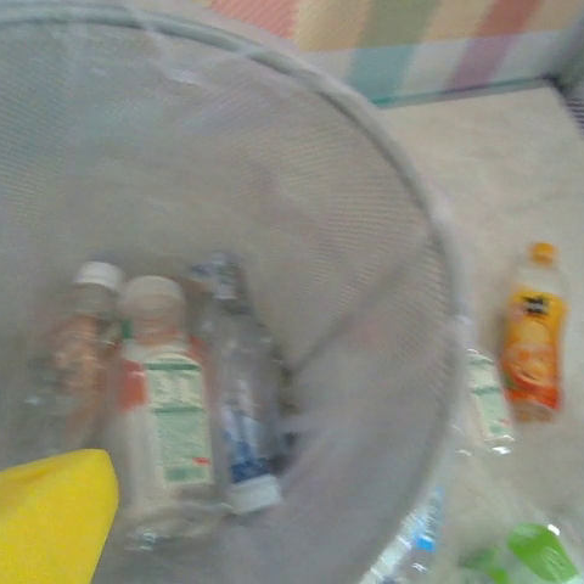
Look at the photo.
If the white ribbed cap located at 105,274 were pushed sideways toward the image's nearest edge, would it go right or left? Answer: left
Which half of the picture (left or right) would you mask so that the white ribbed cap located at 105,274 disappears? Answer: left
